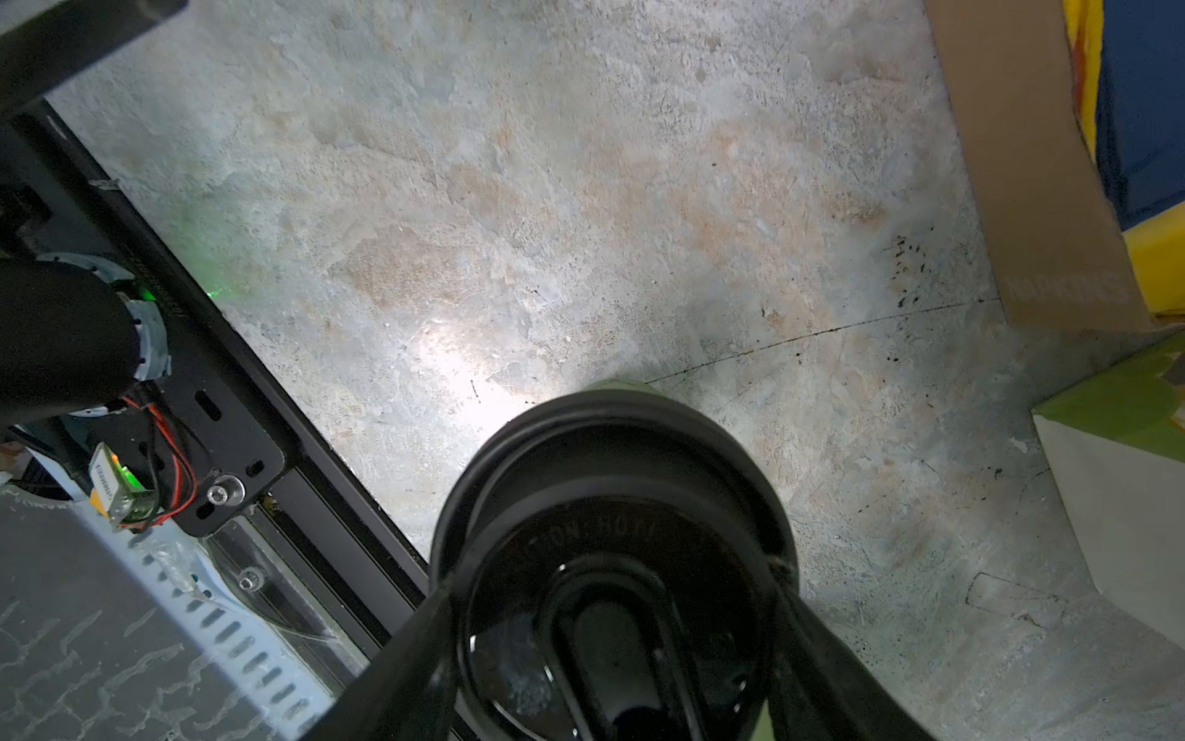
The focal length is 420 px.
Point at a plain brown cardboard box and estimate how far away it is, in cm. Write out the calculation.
Position in the image: (1068, 284)
Edges: (973, 185), (1087, 149)
Size in the image = sqrt((1087 - 973)^2 + (185 - 149)^2) = 120 px
Real size ≈ 4.5 cm
Depth = focal length * real size / size in the image = 420 * 4.5 / 120 = 15.8 cm
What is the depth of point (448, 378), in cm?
21.0
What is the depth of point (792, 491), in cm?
21.7
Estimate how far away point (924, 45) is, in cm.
18.8
